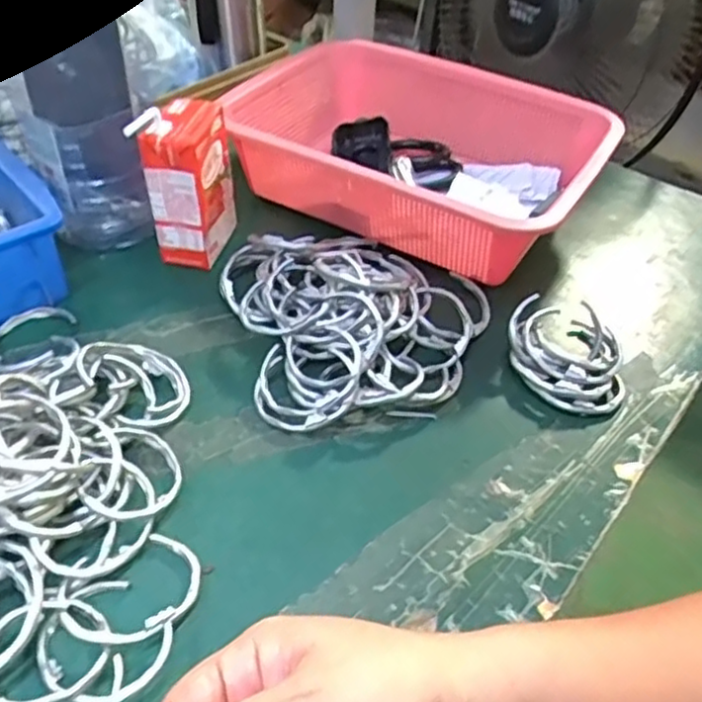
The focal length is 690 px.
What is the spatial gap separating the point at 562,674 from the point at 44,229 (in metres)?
0.40

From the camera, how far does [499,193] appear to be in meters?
0.57

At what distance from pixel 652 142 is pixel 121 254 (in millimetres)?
544

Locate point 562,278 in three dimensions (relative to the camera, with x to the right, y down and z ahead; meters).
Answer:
(0.170, -0.058, 0.555)

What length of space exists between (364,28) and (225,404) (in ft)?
1.39

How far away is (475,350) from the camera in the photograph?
48.3cm

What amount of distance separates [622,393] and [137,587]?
1.064ft

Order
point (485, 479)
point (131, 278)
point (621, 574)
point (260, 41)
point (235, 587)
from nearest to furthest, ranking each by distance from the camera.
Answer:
point (235, 587)
point (485, 479)
point (131, 278)
point (260, 41)
point (621, 574)

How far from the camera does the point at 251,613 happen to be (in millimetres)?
346

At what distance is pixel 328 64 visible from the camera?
653 millimetres

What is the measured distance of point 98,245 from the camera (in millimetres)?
553

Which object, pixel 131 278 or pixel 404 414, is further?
pixel 131 278

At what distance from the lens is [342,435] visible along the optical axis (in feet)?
1.40

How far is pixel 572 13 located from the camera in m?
0.72

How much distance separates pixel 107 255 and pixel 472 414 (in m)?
0.32

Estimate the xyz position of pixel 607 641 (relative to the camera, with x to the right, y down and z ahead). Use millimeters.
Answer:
(99, 112, 266)

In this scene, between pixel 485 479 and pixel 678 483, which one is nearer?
pixel 485 479

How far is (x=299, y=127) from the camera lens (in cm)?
65.8

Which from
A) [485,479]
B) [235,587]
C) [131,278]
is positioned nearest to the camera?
[235,587]

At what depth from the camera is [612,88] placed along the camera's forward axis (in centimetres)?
70.8

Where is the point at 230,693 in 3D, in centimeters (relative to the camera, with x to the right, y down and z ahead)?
(-4.1, 11.7, 23.6)

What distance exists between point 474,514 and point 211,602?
0.497ft

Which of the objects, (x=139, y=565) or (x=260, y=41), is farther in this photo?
(x=260, y=41)
